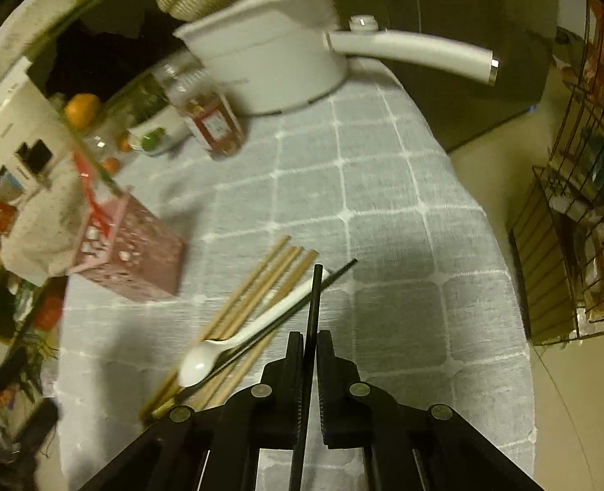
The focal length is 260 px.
- What's the depth to the jar at <213, 120>, in m? Leave out the unit.
= 0.279
- Can you tell how far the white spoon at <206, 361> is from the camera, in m? Leave out the unit.
= 0.182
- The white pot at <275, 65> is how far from the point at <388, 55>, in m? Leave out the unit.
= 0.136
- How far away does the pink basket at <138, 266> sit from the point where this was shot, in m? Leave out the unit.
= 0.201
- Let me know the depth of the white pot at <275, 65>. [m] Leave out the unit.
= 0.272
- Kindly provide the distance between the jar at <213, 120> and the pink basket at <138, 266>. [m] Leave out the unit.
= 0.188
